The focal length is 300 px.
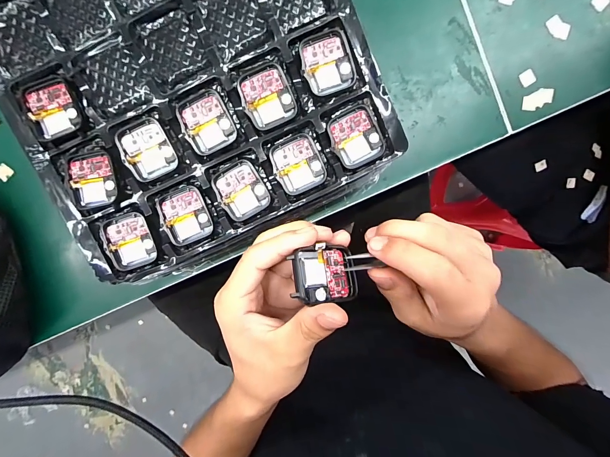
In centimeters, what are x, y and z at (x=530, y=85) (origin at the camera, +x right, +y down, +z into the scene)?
(26.0, -16.5, 35.1)

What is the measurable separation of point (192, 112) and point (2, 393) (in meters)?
1.37

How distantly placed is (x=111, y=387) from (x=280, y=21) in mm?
1318

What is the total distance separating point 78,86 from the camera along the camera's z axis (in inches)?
9.09

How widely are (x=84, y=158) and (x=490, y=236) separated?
122.8cm

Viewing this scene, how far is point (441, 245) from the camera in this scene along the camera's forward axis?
0.18m

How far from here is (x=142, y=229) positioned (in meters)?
0.25

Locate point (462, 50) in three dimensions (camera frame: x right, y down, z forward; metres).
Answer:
(0.178, -0.201, 0.344)

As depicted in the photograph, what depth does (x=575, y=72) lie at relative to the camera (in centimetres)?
35.2

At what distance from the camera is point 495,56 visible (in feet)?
1.14

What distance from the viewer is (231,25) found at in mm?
227

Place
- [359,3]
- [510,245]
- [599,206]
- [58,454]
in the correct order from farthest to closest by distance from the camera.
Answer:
[58,454], [510,245], [599,206], [359,3]

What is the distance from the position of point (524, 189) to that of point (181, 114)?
0.54 metres

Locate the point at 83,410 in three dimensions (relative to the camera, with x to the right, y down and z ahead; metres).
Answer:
(-0.801, 0.658, 1.101)

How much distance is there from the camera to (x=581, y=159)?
1.620 feet

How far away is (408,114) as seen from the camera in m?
0.35

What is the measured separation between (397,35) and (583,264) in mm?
579

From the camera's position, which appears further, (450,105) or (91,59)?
(450,105)

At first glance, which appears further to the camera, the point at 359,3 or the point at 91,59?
the point at 359,3

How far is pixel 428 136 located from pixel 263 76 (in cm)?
21.3

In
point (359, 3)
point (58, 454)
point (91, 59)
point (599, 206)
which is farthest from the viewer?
point (58, 454)
